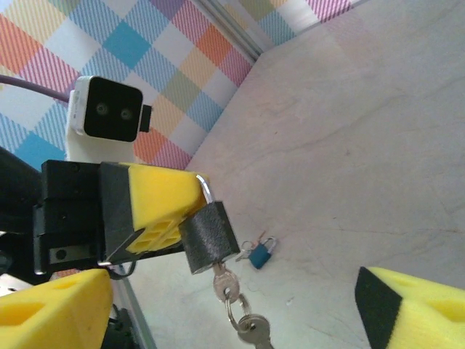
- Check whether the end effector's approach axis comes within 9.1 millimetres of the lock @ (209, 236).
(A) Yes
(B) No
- (B) No
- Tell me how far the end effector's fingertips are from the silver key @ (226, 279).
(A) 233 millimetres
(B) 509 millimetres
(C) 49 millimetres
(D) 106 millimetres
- (C) 49 millimetres
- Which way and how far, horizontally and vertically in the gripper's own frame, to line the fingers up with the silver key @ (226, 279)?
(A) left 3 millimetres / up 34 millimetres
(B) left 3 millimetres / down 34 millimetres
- (B) left 3 millimetres / down 34 millimetres
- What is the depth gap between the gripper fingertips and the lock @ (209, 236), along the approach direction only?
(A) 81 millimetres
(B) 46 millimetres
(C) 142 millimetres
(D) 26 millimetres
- (B) 46 millimetres
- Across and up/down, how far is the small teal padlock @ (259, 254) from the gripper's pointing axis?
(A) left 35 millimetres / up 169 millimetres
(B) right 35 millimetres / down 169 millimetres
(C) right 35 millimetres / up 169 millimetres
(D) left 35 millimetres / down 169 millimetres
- (B) right 35 millimetres / down 169 millimetres
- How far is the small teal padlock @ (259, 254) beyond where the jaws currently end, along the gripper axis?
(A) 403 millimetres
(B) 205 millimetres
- (B) 205 millimetres
